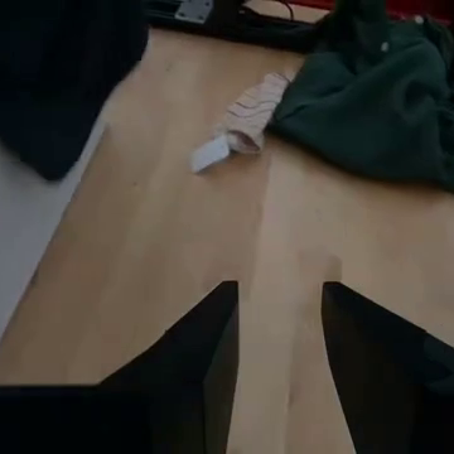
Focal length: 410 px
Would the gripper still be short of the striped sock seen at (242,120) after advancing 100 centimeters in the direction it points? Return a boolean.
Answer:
false
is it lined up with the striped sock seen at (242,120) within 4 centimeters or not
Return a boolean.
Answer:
true
